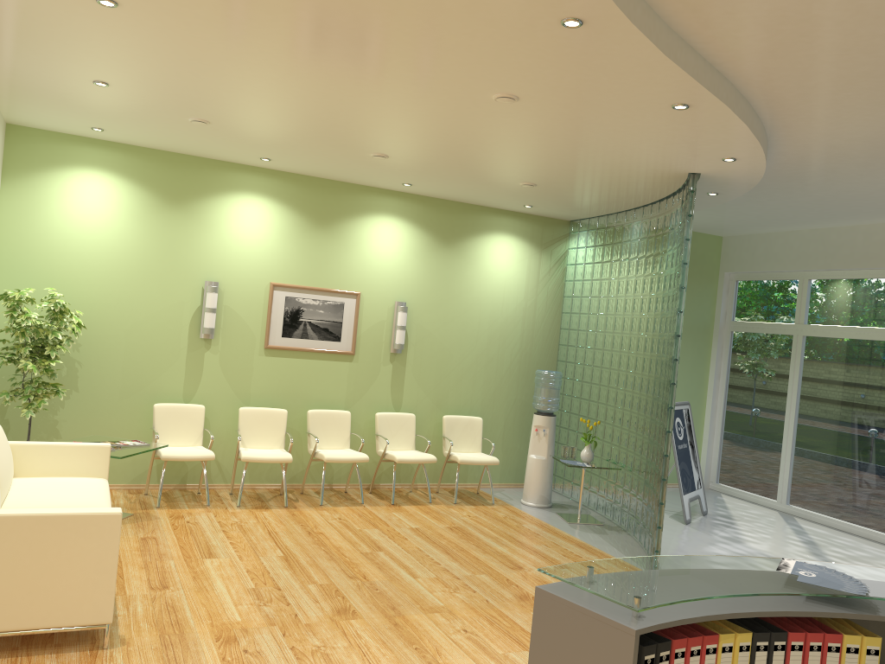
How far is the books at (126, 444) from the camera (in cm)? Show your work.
Opposite edges: (110, 446), (147, 443)
Real span ≈ 32.1 cm
Span in the image = √((147 − 110)² + (446 − 443)²) = 37 px
Focal length ≈ 770 px
Distance = focal length × real span ÷ span in the image = 770 × 32.1 ÷ 37 = 668.0 cm
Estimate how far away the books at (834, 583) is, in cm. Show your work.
Opposite edges: (789, 574), (869, 593)
Real span ≈ 28.5 cm
Span in the image = √((869 − 789)² + (593 − 574)²) = 82 px
Distance = focal length × real span ÷ span in the image = 770 × 28.5 ÷ 82 = 267.6 cm
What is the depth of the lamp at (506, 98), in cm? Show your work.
Opposite edges: (493, 98), (519, 98)
Real span ≈ 16.2 cm
Span in the image = 519 − 493 = 26 px
Distance = focal length × real span ÷ span in the image = 770 × 16.2 ÷ 26 = 479.8 cm
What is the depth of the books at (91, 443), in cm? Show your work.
Opposite edges: (73, 441), (115, 449)
Real span ≈ 35.5 cm
Span in the image = √((115 − 73)² + (449 − 441)²) = 43 px
Distance = focal length × real span ÷ span in the image = 770 × 35.5 ÷ 43 = 635.7 cm
